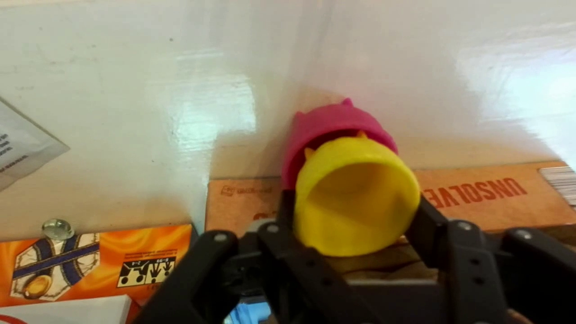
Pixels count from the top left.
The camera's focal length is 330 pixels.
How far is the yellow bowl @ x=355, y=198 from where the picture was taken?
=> 17.5 centimeters.
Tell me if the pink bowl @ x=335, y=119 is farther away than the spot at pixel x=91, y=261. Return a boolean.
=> False
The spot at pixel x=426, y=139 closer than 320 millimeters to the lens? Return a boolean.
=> True
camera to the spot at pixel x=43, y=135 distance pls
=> 17.3 centimeters.
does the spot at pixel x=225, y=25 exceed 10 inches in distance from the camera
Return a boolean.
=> False
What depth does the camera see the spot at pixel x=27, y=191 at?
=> 19.9 centimeters.
